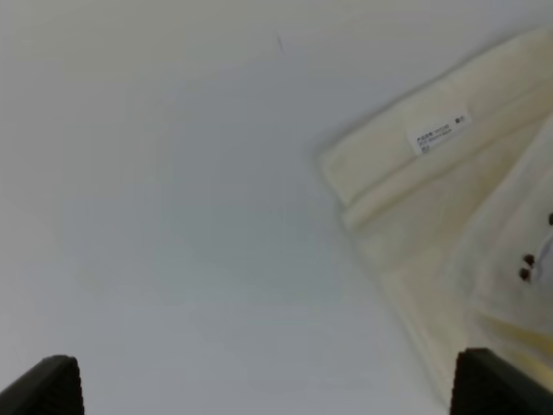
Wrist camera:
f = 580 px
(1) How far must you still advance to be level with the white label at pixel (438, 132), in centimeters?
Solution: 15.5 centimeters
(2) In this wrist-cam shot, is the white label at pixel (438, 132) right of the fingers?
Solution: yes
